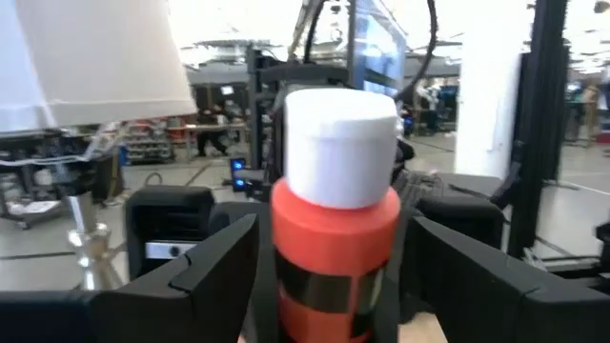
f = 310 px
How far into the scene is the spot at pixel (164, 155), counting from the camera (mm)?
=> 5691 millimeters
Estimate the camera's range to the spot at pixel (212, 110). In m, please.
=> 5.556 meters
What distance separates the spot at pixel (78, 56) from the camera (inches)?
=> 8.5 inches
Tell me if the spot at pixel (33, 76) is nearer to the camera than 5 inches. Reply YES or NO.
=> NO
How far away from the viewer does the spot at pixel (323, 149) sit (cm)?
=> 6.3 centimeters
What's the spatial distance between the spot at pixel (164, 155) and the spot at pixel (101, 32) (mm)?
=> 6005 millimeters
